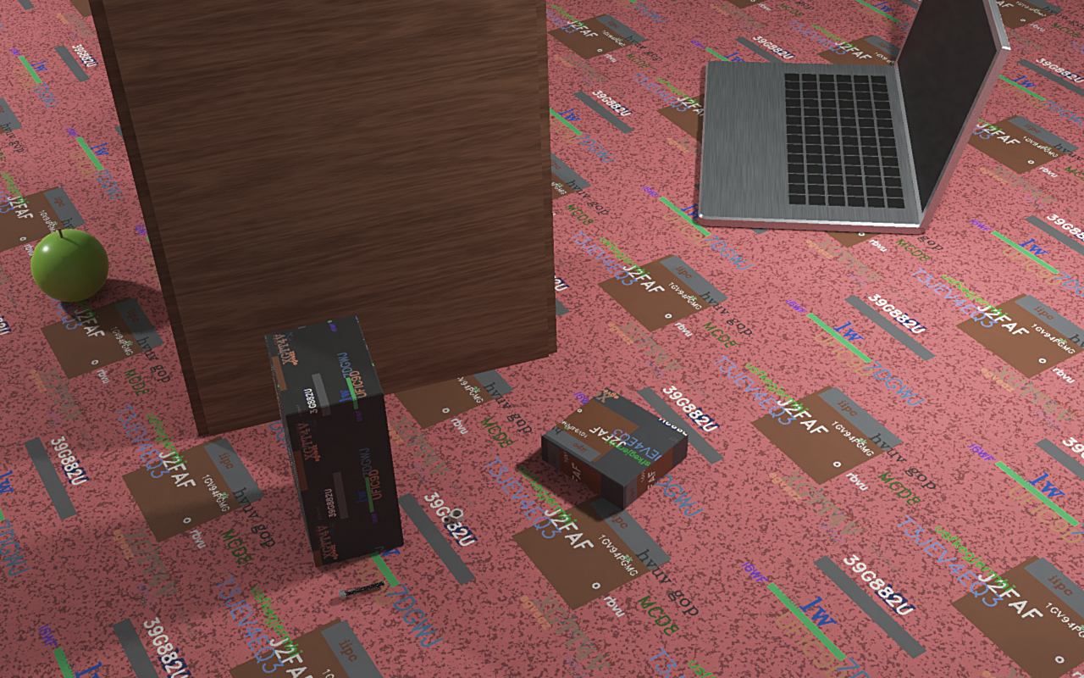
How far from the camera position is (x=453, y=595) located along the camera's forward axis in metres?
1.025

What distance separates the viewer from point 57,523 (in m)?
1.094

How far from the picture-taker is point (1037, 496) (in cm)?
108.3

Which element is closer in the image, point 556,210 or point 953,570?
point 953,570

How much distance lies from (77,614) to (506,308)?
16.29 inches

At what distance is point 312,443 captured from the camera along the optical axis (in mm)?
975

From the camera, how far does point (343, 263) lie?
110.3 centimetres

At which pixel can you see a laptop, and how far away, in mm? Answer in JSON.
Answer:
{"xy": [849, 130], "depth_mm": 1484}

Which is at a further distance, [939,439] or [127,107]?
[939,439]

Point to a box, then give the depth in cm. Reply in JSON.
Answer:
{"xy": [614, 447], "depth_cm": 110.1}

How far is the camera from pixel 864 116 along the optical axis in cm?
150.4

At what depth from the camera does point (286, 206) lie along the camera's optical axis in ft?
3.466

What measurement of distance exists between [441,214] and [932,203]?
19.75 inches

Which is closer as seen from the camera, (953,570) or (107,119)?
(953,570)

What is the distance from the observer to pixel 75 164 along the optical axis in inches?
59.20

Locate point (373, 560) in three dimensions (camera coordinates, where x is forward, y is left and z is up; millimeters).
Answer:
(1053, 126, -166)

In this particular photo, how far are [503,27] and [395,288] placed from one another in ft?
0.768

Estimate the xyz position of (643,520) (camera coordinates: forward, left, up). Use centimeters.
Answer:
(107.6, -7.7, -13.9)

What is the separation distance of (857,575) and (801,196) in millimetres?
480
